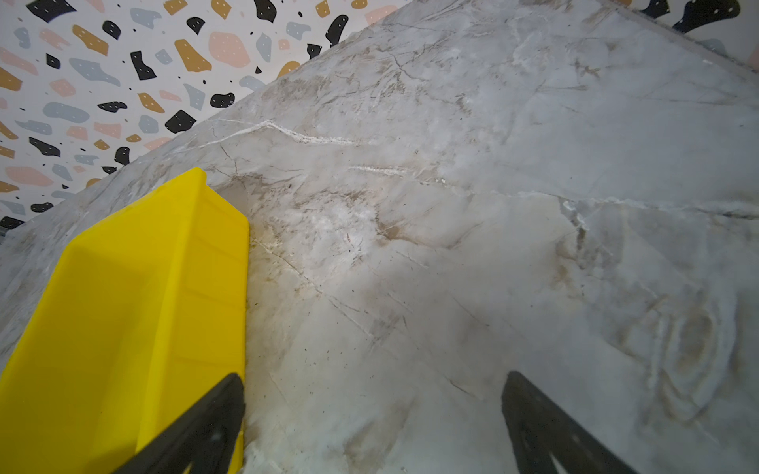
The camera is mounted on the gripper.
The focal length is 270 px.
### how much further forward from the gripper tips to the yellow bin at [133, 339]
14.8 centimeters

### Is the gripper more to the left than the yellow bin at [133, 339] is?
No

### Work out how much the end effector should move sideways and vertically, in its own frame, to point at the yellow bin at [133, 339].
Left 25.6 centimeters, then down 13.6 centimeters

